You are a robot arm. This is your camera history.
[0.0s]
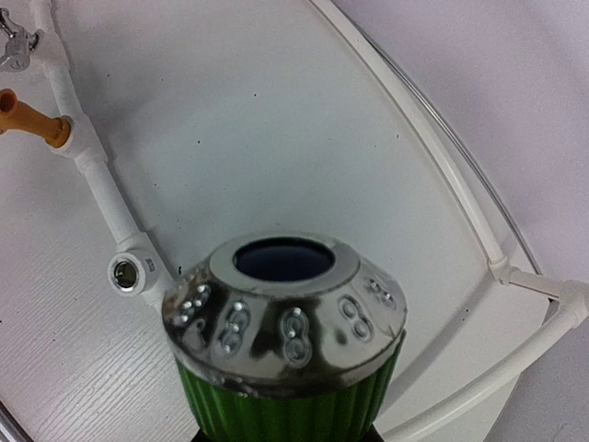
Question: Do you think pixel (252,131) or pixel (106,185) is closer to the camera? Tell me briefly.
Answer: Pixel (106,185) is nearer the lens.

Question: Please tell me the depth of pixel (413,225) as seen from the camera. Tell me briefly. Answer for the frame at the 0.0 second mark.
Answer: Roughly 0.402 m.

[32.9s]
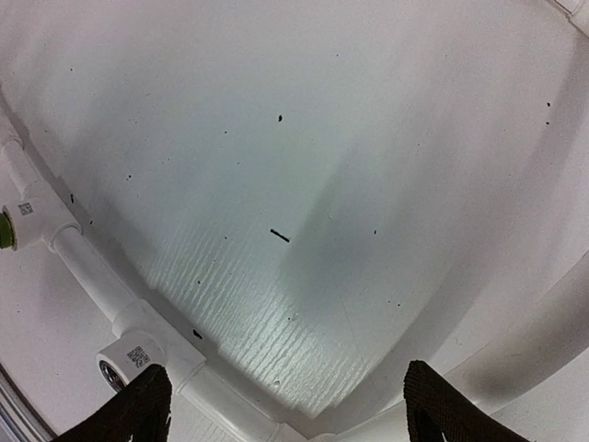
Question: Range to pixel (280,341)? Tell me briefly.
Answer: Pixel (280,341) sits about 0.193 m away.

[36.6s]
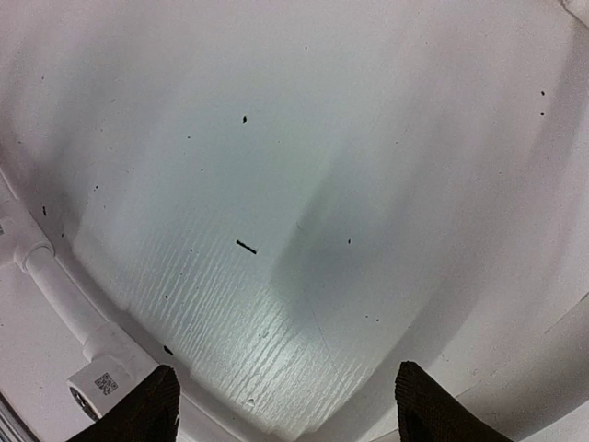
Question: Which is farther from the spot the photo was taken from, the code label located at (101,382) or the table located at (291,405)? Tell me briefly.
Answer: The table is farther.

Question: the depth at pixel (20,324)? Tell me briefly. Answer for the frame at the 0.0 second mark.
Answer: Roughly 0.232 m from the viewpoint.

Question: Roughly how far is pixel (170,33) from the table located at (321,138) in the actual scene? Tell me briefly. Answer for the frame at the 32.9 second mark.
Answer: Close to 0.166 m.

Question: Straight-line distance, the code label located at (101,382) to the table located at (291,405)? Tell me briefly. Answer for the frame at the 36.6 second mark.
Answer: Estimated: 0.112 m.

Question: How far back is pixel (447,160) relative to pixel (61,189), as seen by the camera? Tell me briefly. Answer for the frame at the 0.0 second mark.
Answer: My estimate is 0.162 m.

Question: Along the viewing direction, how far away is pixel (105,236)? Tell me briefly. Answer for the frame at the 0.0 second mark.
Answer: Looks like 0.284 m.

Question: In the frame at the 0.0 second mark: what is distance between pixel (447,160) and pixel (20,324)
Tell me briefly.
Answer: That's roughly 0.593 m.

